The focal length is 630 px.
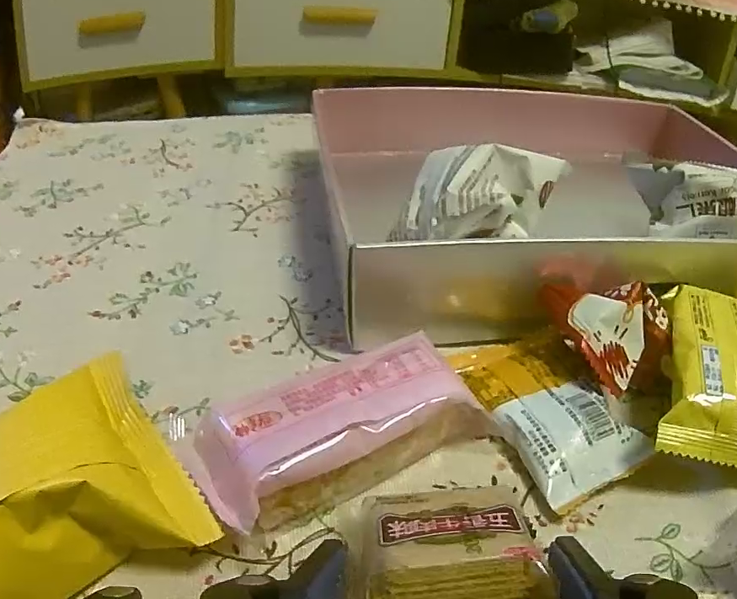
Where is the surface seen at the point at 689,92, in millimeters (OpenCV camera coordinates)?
(589, -420, 1046)

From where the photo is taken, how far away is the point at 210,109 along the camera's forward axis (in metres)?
1.144

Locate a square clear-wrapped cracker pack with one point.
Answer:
(457, 557)

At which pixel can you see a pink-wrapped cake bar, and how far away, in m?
(335,426), 0.174 m

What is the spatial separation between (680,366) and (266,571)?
0.148m

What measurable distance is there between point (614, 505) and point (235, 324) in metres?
0.161

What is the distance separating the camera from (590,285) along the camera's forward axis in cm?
23.4

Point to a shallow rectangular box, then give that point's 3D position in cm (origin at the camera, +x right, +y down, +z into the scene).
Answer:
(605, 279), at (9.1, -1.0, 23.3)

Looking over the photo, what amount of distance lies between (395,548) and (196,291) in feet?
0.557

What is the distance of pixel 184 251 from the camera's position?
0.302m

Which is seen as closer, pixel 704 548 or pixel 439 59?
pixel 704 548

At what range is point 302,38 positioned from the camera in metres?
1.013

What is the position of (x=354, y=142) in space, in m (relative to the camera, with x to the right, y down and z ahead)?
(-0.011, -0.099, 0.390)

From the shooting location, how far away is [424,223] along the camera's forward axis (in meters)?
0.261

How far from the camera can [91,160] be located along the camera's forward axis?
1.304 feet

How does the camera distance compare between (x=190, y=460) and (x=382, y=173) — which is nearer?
(x=190, y=460)

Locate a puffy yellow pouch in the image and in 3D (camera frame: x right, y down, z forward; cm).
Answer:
(7, 519), at (-9.1, 4.9, 12.9)

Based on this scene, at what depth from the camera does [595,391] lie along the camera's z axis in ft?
0.684

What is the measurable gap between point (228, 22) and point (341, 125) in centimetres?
74.1

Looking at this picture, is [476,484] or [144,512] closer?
[144,512]

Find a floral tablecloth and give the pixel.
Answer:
[57, 241]

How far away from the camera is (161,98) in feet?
3.586
